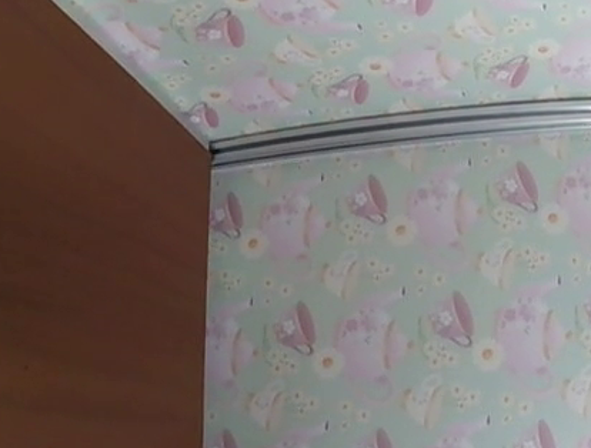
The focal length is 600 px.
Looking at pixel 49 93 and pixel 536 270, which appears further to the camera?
pixel 536 270

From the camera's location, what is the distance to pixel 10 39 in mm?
422

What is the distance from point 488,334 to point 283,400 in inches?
10.54

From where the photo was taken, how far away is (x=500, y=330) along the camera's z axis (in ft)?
2.26

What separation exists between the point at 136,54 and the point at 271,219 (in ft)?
0.96

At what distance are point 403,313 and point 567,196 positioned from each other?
26.4cm

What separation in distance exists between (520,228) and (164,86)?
0.47 metres

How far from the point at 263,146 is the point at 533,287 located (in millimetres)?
404

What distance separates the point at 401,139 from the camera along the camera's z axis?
785mm

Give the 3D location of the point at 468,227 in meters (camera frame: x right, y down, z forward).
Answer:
(0.218, 0.002, 0.739)

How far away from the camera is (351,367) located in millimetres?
724

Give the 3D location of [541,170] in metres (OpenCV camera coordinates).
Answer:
(0.320, -0.075, 0.735)

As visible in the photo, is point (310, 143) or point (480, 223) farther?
point (310, 143)

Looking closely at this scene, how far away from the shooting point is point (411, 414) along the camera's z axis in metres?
0.69

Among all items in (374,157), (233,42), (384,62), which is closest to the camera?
(233,42)

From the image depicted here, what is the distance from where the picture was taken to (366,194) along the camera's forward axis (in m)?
0.79

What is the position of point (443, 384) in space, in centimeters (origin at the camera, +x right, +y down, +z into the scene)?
(17.8, 18.8, 68.6)

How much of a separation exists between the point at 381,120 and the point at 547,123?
224 millimetres

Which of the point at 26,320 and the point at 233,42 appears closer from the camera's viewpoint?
the point at 26,320

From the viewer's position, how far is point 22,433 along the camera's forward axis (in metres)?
0.39

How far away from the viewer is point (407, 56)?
66.0cm

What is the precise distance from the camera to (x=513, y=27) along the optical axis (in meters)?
0.60

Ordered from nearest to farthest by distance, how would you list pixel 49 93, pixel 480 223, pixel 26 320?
pixel 26 320, pixel 49 93, pixel 480 223
